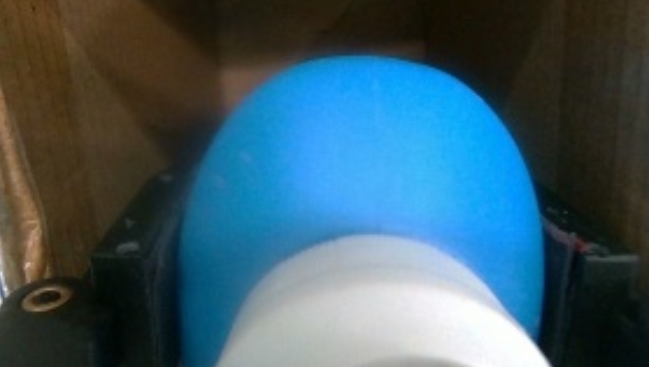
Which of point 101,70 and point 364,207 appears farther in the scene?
point 101,70

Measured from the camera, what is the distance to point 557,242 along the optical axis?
0.263 ft

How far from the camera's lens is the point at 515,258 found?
2.96 inches

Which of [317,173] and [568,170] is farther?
[568,170]

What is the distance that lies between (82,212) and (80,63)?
3.7 cm

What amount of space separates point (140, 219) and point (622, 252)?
0.071 metres

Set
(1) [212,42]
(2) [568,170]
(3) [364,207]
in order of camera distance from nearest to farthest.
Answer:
(3) [364,207]
(2) [568,170]
(1) [212,42]

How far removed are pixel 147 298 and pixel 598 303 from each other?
64 mm

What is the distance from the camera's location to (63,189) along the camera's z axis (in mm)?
83

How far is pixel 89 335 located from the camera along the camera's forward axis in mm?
61

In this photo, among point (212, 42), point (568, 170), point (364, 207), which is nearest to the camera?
point (364, 207)

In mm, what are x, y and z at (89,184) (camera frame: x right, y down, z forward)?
(-41, 0, 85)

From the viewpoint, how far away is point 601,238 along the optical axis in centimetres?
7.8

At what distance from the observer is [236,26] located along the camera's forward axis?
23.6 cm

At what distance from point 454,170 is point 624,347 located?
0.114 feet

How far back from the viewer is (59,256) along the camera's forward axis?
0.241 ft

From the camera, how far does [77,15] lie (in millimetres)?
105

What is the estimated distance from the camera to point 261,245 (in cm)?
6.9

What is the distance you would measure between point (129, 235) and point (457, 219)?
0.155ft

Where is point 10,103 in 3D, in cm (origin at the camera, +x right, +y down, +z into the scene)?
(-5.1, -1.3, 7.8)

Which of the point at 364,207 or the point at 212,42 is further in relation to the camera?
the point at 212,42

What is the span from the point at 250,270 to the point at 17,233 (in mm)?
33

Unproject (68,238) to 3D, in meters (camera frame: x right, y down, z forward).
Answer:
(-0.040, 0.009, 0.077)
